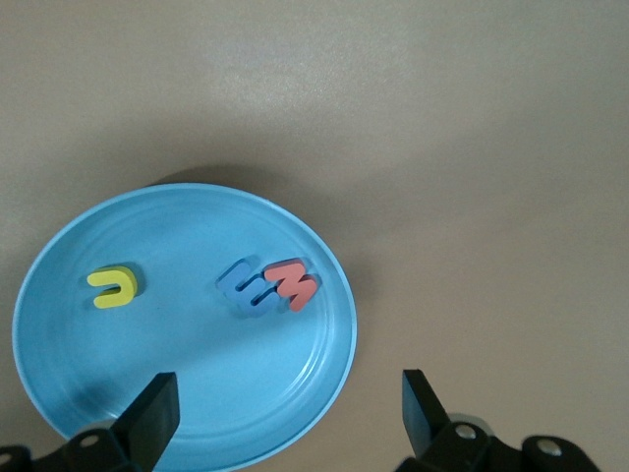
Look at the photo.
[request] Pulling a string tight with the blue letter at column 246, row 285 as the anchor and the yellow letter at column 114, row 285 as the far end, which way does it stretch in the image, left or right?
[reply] Left.
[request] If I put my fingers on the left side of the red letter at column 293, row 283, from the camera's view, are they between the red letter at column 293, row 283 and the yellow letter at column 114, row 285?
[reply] Yes.
